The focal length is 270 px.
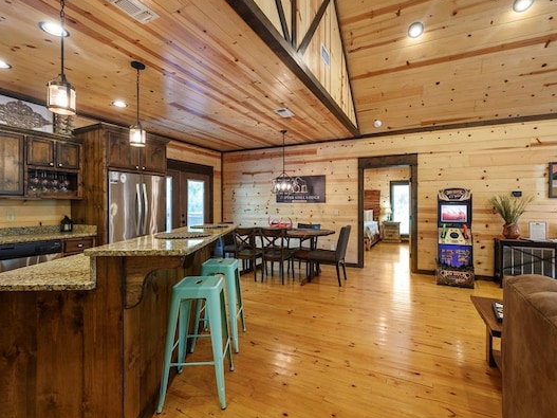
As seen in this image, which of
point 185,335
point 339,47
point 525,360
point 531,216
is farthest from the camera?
point 531,216

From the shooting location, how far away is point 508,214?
4.18m

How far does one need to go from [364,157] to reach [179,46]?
4.07 m

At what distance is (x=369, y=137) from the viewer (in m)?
5.38

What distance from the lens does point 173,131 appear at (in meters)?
5.13

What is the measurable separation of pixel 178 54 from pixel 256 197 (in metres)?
4.40

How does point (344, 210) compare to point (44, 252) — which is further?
point (344, 210)

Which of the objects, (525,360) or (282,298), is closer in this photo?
(525,360)

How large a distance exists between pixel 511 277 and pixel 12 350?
273 cm

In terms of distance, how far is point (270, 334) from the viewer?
277 centimetres

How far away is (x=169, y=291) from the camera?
2179mm

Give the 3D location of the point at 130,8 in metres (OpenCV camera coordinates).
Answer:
(-1.01, -1.38, 1.90)

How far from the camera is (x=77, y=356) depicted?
4.90 feet

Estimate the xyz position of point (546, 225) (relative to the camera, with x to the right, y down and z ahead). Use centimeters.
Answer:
(426, 26, 418)

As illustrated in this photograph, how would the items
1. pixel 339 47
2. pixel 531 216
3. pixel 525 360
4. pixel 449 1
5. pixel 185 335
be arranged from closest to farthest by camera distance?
pixel 525 360 → pixel 185 335 → pixel 449 1 → pixel 339 47 → pixel 531 216

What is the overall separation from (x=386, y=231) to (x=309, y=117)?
637 centimetres

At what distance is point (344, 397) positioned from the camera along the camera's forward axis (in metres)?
1.88

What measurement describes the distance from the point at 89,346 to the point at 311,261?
343 centimetres

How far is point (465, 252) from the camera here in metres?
4.27

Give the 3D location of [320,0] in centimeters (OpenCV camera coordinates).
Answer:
(47, -229, 295)

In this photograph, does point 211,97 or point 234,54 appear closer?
point 234,54

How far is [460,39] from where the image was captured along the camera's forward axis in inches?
131

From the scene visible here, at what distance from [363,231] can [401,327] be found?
272 cm
